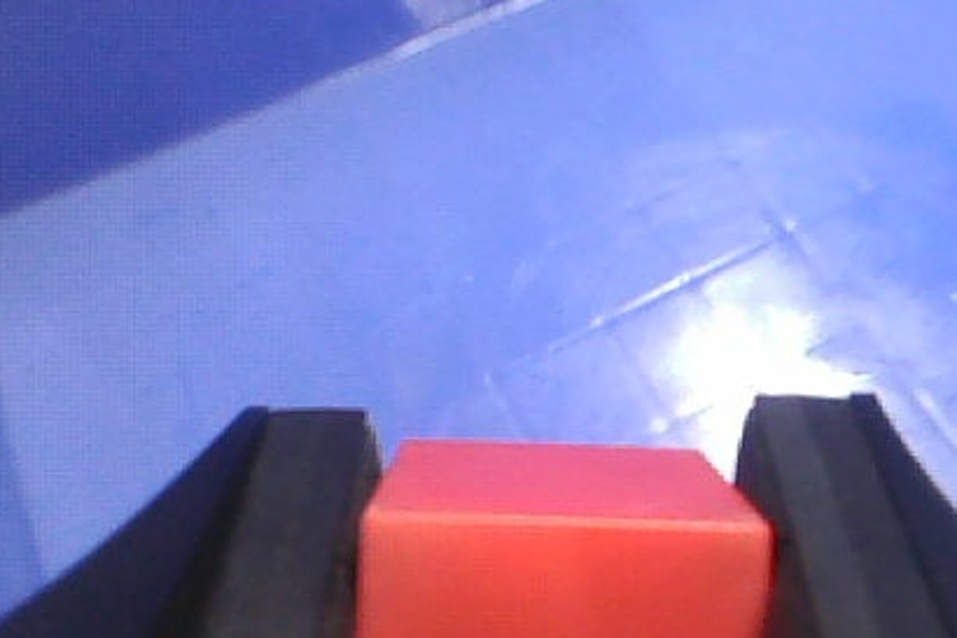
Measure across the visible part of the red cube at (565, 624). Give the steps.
Real size ≈ 3.3 cm
Endpoints: (357, 618), (761, 630)
Apparent size = √((761 - 357)² + (630 - 618)²) = 404 px
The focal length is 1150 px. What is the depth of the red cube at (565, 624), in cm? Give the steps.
Distance = focal length · real size / apparent size = 1150 · 3.3 / 404 = 9.4 cm
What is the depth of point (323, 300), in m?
0.334
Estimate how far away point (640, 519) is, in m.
0.097
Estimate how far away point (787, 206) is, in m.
0.342
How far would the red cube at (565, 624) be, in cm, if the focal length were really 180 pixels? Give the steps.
Distance = focal length · real size / apparent size = 180 · 3.3 / 404 = 1.5 cm
